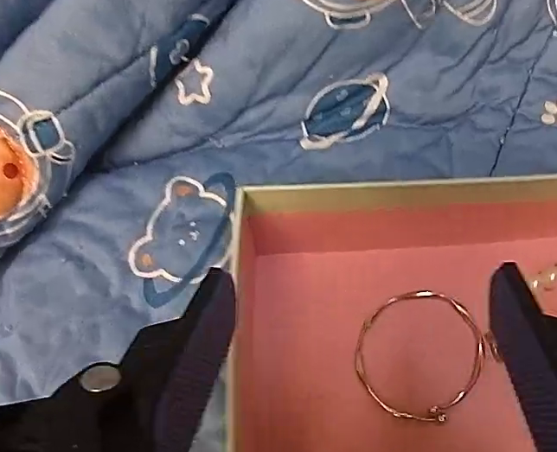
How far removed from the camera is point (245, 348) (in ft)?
0.597

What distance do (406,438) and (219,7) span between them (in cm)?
20.5

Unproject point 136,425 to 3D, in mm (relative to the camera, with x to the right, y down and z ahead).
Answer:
(-24, 33, 80)

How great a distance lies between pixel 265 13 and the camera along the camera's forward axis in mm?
232

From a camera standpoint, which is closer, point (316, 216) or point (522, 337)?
point (522, 337)

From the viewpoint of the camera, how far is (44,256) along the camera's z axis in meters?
0.223

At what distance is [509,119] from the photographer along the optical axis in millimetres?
261

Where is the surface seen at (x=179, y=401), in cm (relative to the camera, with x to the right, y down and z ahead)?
(-1.8, 3.1, 8.8)

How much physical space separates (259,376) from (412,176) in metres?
0.119

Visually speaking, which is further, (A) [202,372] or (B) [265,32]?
(B) [265,32]

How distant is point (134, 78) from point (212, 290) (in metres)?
0.144

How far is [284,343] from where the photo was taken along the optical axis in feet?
0.684

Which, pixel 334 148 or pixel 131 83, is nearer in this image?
pixel 131 83

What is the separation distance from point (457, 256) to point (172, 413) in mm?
169

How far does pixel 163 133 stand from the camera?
0.255 m

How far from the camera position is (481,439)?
0.181 m

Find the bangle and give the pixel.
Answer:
(420, 355)

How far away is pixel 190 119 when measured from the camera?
253mm
